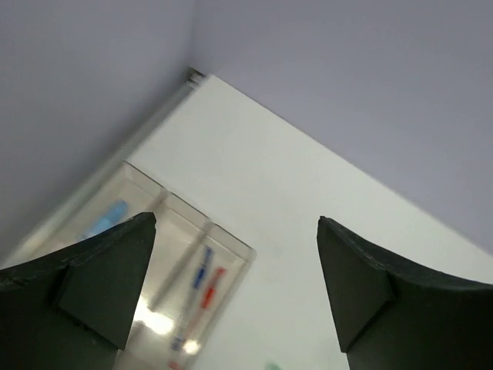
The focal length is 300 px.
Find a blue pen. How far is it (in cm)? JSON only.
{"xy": [199, 277], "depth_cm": 44.9}
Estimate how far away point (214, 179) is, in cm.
53.0
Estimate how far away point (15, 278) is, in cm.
6.8
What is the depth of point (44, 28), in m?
0.292
